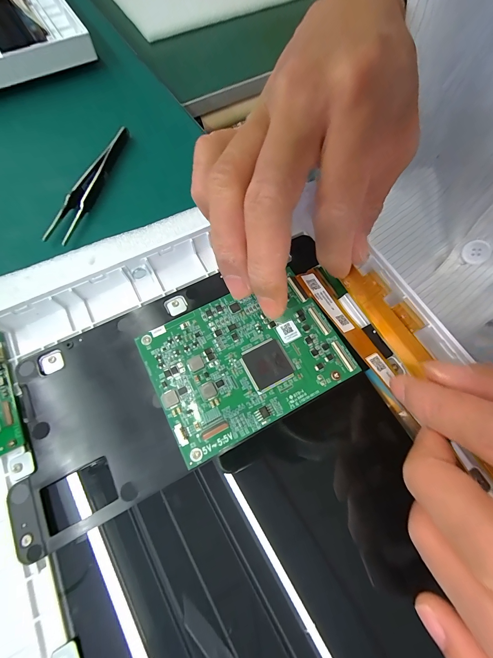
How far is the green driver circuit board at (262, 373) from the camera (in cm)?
14.4
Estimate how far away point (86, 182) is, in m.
0.202
